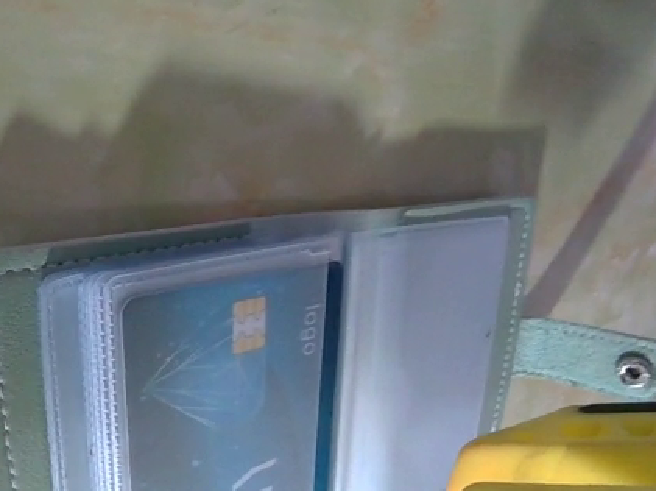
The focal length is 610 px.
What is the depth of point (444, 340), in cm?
17.0
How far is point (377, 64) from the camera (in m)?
0.140
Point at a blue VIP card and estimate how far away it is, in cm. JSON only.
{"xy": [223, 356], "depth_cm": 12.2}
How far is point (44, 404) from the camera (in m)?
0.106
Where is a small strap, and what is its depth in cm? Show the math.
Pixel: (617, 363)
Opposite edges: (591, 388), (604, 330)
Apparent span = sqrt((604 - 591)**2 + (388 - 330)**2) = 59 px
Real span ~ 1.9 cm
Depth = focal length * real span / apparent span = 610 * 1.9 / 59 = 19.6 cm
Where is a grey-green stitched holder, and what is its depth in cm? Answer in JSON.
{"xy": [427, 362], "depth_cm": 16.8}
